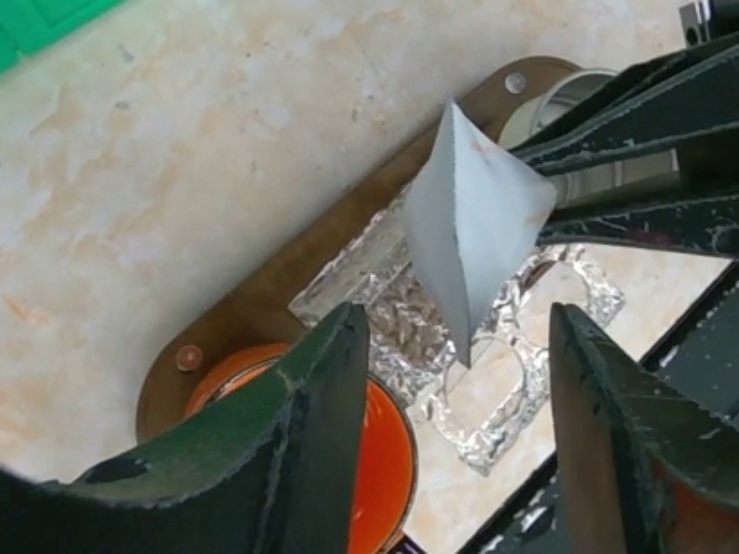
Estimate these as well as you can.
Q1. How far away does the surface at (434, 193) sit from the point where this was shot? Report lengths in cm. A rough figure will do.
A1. 15 cm

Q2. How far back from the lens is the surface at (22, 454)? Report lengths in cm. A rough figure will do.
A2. 38 cm

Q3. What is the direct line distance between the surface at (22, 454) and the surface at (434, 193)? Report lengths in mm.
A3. 301 mm

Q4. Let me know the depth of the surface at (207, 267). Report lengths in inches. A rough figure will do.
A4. 16 in

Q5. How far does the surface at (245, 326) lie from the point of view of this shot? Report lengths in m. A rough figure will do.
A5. 0.38 m

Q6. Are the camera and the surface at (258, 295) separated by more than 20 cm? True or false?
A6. true

